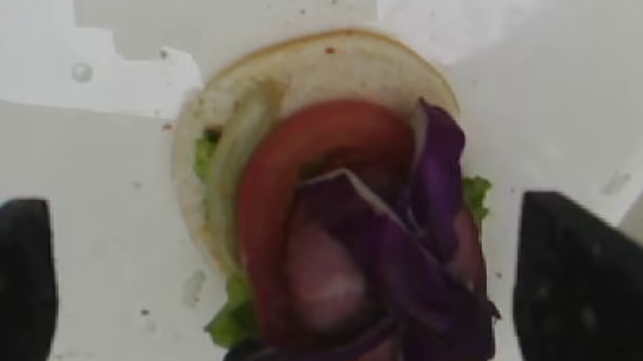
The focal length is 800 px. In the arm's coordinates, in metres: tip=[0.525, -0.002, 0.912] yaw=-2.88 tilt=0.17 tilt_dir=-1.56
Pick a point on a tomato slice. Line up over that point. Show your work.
Tomato slice: at (314, 153)
Going straight down, the gripper lands at: (265, 91)
Gap right in the image ≈ 0.014 m
Gap up in the image ≈ -0.015 m
Image right, in the arm's axes = (cos(yaw), sin(yaw)) = (cos(-2.88), sin(-2.88)) = (-0.966, -0.259)
Image up, in the arm's axes = (-sin(yaw), cos(yaw)) = (0.259, -0.966)
Move = gap right · image right + gap up · image up = 0.014 · (-0.966, -0.259) + (-0.015) · (0.259, -0.966) = (-0.017, 0.011) m
Goal = tip + move = (0.525, -0.002) + (-0.017, 0.011) = (0.508, 0.009) m
Distance to move = √((-0.017)² + 0.011²) = 0.02025 m
Lined up to begin with (within 0.02 m)? 0.02025 ≥ 0.02, so no
